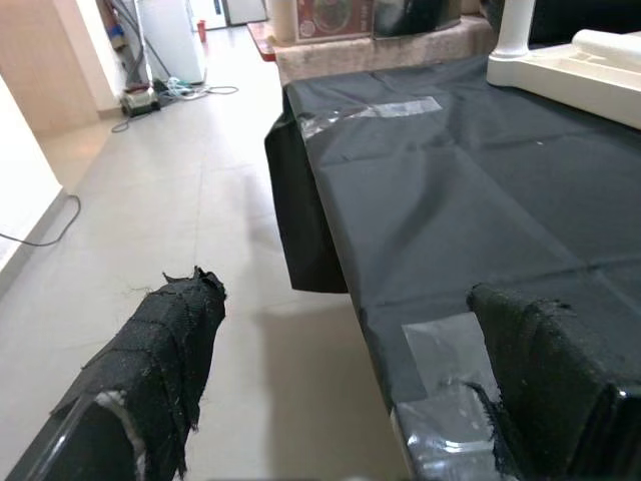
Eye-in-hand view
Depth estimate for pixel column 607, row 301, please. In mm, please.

~245 millimetres

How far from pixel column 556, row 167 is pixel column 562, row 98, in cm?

~19.3 centimetres

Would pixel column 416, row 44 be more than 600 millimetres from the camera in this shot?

yes

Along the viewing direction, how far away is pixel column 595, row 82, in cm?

~47.3 centimetres

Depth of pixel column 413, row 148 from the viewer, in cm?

~44.1 centimetres

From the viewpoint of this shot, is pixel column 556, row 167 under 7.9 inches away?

no

